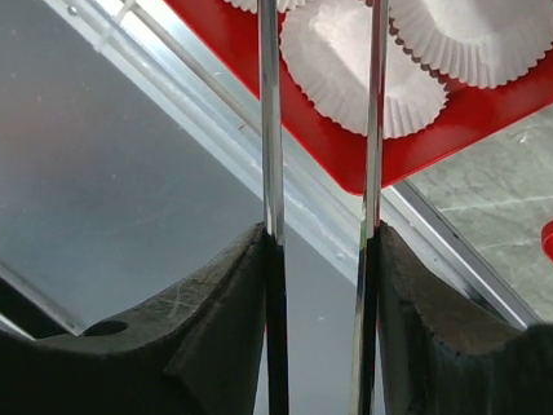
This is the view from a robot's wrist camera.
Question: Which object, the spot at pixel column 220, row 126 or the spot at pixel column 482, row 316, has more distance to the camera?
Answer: spot at pixel column 220, row 126

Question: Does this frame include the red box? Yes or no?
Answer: Yes

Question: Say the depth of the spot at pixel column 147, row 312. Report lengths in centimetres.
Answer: 8.7

